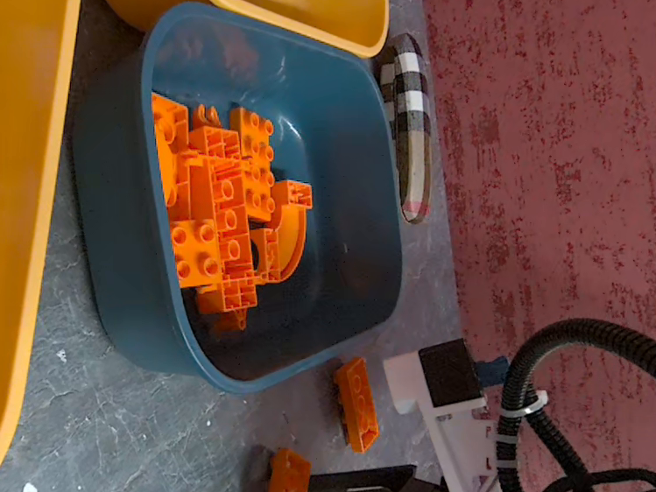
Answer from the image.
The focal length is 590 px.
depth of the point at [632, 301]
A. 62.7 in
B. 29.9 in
B. 29.9 in
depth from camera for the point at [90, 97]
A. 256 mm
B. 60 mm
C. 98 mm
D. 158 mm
A. 256 mm
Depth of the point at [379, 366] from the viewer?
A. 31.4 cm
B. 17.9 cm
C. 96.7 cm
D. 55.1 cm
D. 55.1 cm
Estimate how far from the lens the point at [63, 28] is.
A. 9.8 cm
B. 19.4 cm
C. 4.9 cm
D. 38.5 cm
B. 19.4 cm
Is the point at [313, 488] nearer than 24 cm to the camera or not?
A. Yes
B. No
B. No
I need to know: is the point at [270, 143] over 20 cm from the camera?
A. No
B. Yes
B. Yes
